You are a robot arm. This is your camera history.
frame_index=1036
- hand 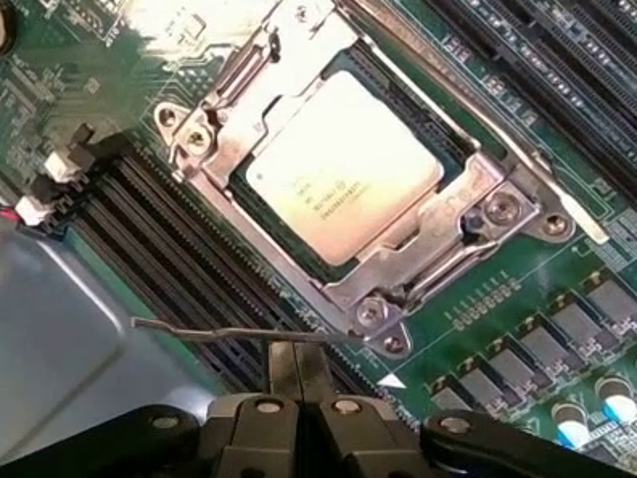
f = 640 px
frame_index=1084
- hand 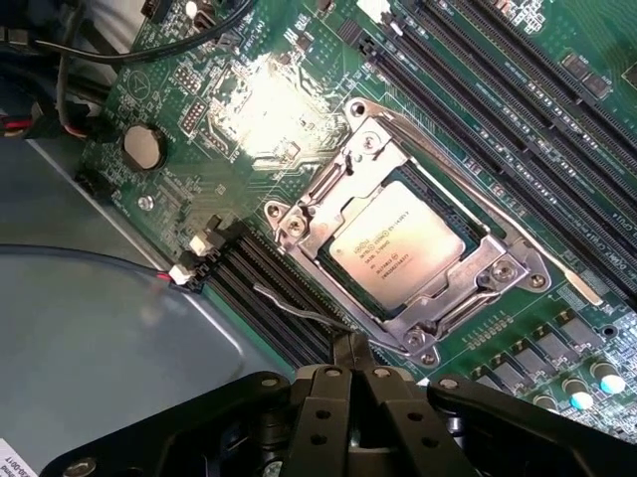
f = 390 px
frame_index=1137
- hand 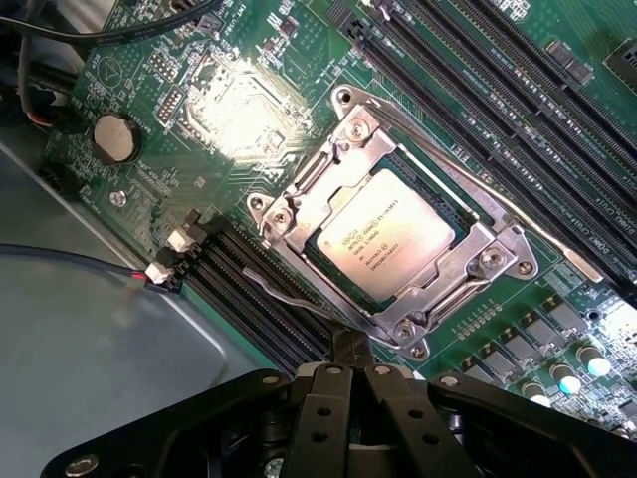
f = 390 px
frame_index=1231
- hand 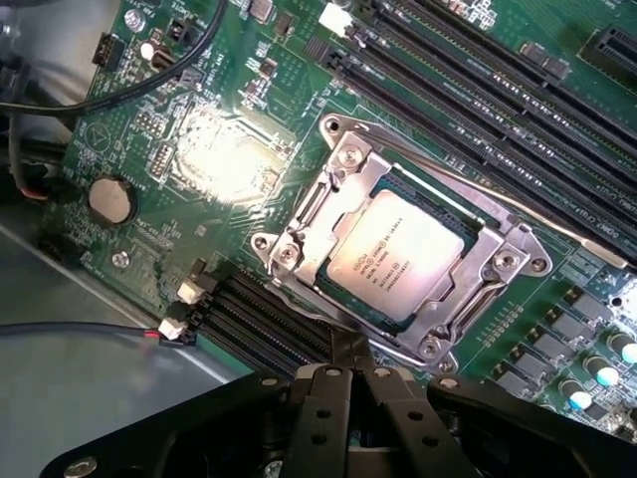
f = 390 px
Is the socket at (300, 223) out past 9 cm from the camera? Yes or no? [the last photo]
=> yes
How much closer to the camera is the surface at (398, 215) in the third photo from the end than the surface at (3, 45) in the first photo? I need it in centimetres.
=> 3.7 cm
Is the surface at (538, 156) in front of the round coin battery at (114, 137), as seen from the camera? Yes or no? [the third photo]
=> yes
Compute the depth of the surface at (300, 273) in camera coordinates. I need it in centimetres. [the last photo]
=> about 15.7 cm
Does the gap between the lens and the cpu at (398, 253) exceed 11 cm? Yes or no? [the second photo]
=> yes
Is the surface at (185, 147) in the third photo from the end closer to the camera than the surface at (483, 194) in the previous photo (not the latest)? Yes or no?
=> no
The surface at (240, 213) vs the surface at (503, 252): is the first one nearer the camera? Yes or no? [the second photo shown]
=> no
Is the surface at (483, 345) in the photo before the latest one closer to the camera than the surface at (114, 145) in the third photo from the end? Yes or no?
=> yes
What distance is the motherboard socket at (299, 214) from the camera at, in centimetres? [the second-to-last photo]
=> about 15.7 cm
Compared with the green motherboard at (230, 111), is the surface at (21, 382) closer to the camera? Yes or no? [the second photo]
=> yes
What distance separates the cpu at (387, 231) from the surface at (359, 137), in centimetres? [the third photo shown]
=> about 3.6 cm
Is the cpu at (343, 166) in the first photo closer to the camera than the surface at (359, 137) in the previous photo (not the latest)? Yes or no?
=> no
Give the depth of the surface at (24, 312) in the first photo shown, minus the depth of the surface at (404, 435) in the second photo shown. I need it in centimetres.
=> 10.8 cm
